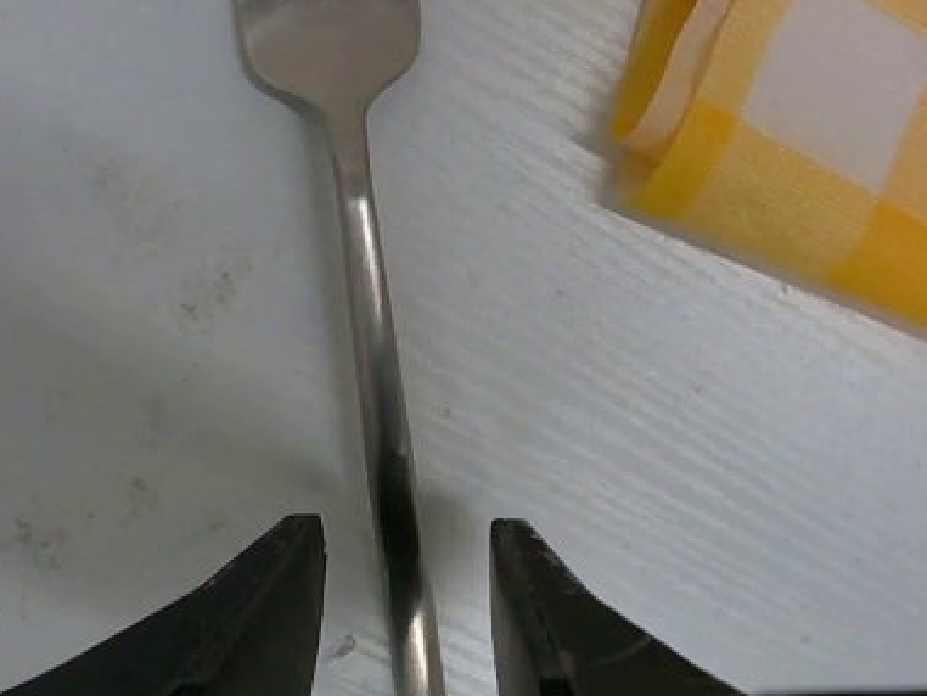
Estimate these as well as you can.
how far ahead along the gripper direction is the steel fork at x=329, y=32 4.9 cm
Is the gripper lined up with the steel fork at x=329, y=32 to within 3 cm? Yes or no? no
